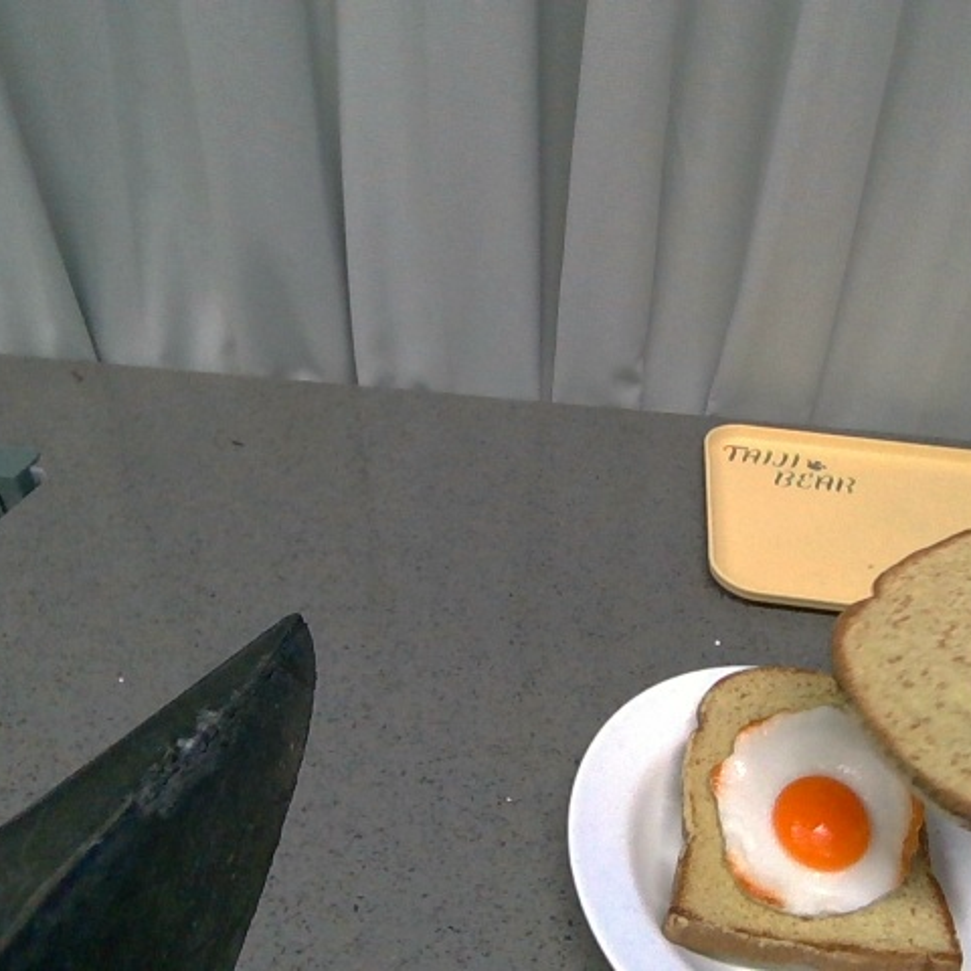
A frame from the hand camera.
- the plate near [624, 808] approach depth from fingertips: 168 mm
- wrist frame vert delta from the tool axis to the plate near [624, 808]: Down 239 mm
